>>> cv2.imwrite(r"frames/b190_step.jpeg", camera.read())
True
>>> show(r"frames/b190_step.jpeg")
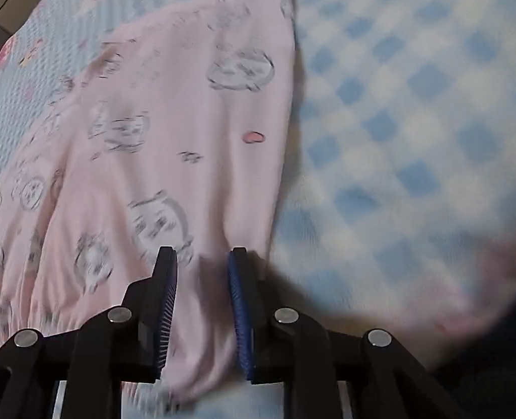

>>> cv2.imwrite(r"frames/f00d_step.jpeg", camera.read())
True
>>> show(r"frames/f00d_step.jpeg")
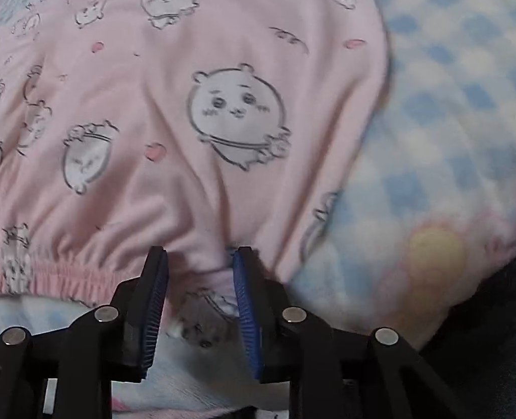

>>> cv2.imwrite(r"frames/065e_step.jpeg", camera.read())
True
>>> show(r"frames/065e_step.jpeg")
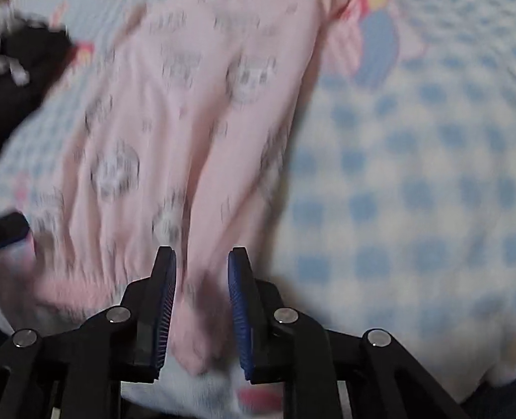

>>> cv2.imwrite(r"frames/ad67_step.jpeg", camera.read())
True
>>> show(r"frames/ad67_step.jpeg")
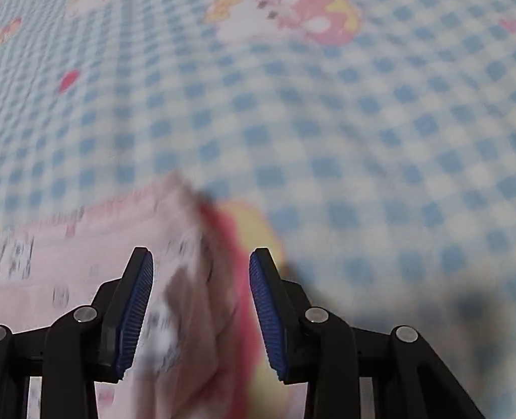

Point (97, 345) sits 7 centimeters from the camera.
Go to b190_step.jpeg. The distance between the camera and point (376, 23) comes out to 12 centimeters.
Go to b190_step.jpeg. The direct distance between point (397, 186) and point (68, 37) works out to 69 centimeters.
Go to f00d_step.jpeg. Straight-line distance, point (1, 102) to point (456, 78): 30 centimeters.
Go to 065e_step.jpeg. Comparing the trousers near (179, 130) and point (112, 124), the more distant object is point (112, 124).
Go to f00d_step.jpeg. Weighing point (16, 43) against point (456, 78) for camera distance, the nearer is point (456, 78).
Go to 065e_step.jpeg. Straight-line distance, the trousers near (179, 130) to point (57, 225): 13 centimeters.
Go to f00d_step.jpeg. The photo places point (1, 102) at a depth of 17 centimeters.
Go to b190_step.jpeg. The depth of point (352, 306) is 11 centimeters.
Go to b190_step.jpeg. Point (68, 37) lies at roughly 50 centimeters from the camera.
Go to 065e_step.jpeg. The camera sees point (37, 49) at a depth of 31 centimeters.
